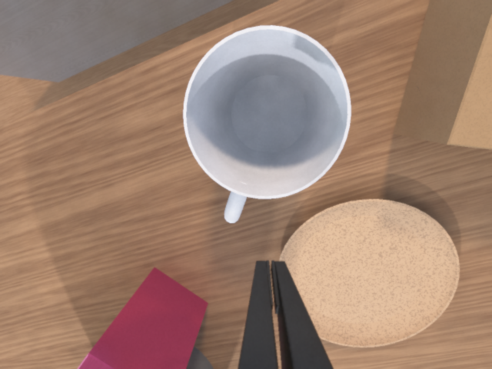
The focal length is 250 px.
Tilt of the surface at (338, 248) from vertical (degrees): 90
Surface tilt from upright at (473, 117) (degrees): 90
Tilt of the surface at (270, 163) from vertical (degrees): 6
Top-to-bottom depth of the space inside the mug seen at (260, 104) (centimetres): 9
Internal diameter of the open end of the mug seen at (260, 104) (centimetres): 7
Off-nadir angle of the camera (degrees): 18
